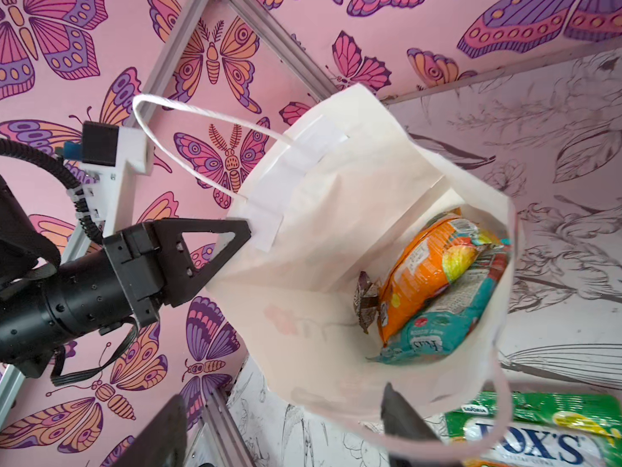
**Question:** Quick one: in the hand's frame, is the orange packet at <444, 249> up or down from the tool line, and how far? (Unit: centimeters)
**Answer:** 4.3 centimeters down

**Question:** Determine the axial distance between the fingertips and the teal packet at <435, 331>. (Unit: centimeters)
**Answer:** 13.1 centimeters

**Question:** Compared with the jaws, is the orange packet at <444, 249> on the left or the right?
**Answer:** Right

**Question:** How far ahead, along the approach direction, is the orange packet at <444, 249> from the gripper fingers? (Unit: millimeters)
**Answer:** 191 millimeters

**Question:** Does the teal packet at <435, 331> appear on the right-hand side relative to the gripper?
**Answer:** Yes

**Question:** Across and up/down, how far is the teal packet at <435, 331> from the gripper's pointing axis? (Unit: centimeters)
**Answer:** 13.8 centimeters right, 8.9 centimeters down

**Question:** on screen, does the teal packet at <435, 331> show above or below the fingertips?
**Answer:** Above

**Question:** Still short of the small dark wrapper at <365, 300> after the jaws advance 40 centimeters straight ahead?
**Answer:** No

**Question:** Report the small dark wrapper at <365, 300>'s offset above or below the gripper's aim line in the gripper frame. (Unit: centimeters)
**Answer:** 13.3 centimeters down

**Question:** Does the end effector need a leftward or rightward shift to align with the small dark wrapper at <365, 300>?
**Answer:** Right

